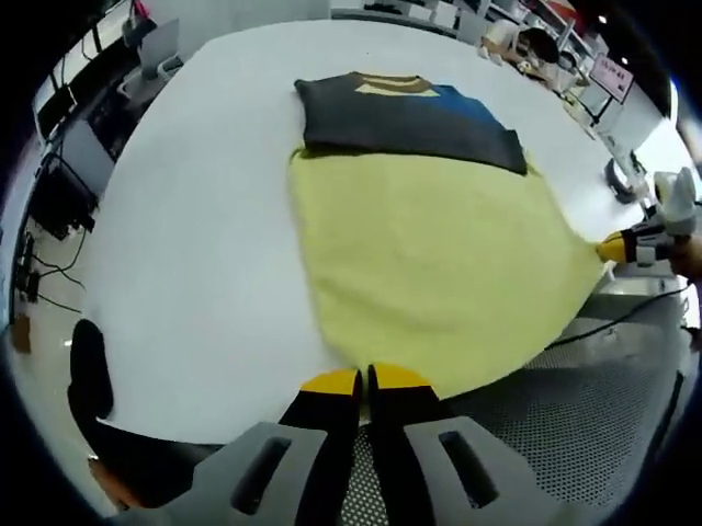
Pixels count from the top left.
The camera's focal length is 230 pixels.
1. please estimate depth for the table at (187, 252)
15.9 cm.
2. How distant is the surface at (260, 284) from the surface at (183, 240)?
8.9 cm.
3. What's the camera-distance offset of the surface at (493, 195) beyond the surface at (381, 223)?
3.3 cm.
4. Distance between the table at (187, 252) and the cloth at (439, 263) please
21.2 cm.
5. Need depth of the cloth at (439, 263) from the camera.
18.1 cm.
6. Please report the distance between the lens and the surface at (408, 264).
17.7 cm.
